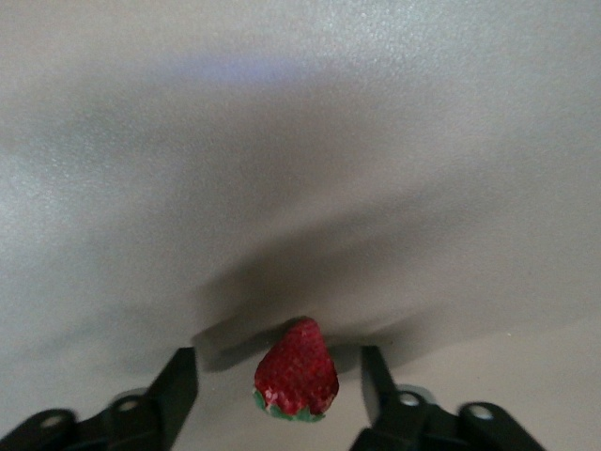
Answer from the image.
What's the distance from the claw tips to the carried strawberry near (295, 376)?
=> The fingertips are 1 inch from the carried strawberry near (295, 376).
